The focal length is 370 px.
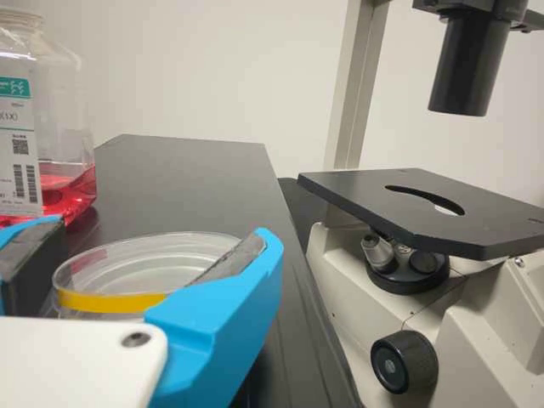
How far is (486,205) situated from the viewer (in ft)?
1.090

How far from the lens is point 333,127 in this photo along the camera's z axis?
430 mm

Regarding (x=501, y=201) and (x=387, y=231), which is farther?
(x=501, y=201)

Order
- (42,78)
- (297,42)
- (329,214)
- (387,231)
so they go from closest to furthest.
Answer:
(42,78) → (387,231) → (329,214) → (297,42)

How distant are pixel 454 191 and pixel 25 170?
361mm

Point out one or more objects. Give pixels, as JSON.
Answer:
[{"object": "lid", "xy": [140, 272]}]

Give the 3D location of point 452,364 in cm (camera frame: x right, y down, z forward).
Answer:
(13.0, 11.3, 26.5)

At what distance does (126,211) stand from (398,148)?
0.914 meters

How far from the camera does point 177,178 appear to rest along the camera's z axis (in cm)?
41.0

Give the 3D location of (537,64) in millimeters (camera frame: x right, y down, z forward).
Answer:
(711, -372, 987)

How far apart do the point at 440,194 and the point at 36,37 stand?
345 millimetres

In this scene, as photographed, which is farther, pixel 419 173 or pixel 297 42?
pixel 297 42

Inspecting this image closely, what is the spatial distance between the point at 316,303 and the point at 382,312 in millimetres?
148

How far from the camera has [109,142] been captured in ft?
1.814

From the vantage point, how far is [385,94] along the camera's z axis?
1.006 m

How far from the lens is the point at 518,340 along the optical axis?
0.247 m

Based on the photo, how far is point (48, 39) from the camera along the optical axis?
251mm

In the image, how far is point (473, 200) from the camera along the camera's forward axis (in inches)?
13.51
